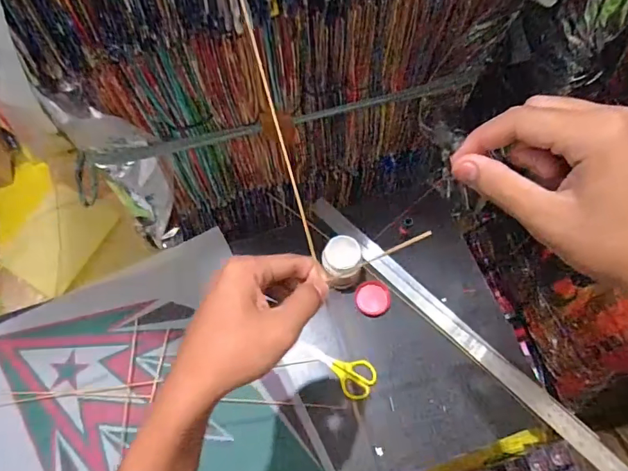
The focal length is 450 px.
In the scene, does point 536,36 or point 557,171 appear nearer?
point 557,171

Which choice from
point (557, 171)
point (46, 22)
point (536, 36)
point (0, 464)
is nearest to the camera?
point (557, 171)

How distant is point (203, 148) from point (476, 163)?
1.613 ft

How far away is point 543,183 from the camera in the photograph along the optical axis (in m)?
0.259

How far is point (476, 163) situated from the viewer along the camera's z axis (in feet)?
0.892

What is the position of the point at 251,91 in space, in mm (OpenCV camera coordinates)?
(-84, -192, 599)

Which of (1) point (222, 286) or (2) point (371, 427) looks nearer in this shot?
(1) point (222, 286)

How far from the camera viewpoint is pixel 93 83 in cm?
49.8

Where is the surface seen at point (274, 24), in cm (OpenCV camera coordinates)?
(-4.5, -23.8, 50.8)

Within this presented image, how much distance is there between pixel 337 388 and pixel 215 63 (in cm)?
45.5

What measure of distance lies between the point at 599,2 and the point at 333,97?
39.8 cm

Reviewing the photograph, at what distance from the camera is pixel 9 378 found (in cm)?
62.9

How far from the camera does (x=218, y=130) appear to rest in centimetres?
65.5

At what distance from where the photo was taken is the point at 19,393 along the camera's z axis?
62.9cm

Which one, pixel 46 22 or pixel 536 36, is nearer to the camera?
pixel 46 22

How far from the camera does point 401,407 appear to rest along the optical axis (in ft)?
2.040

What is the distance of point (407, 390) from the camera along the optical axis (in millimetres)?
631

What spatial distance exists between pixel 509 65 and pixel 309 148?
398 mm

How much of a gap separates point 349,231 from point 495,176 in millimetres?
455

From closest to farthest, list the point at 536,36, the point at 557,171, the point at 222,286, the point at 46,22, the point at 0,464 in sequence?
the point at 557,171 → the point at 222,286 → the point at 46,22 → the point at 0,464 → the point at 536,36

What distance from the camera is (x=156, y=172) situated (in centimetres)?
67.2

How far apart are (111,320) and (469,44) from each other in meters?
0.663

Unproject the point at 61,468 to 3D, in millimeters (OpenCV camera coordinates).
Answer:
(-335, 309, 599)
